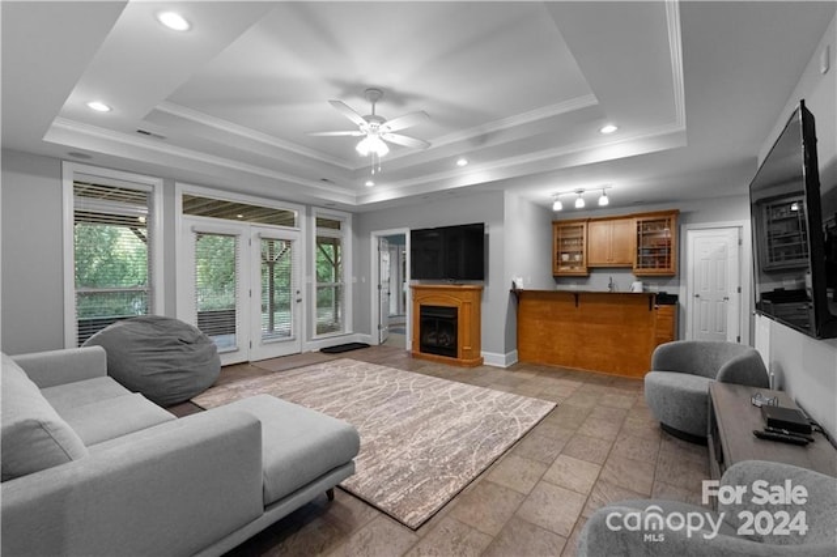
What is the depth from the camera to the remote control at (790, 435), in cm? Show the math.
Edges: (761, 433), (813, 435)
Actual span parallel to the image plane: about 23.2 cm
Span in the image = sqrt((813 - 761)^2 + (435 - 433)^2) = 52 px
Focal length: about 360 px
Depth = focal length * actual span / span in the image = 360 * 23.2 / 52 = 160.6 cm
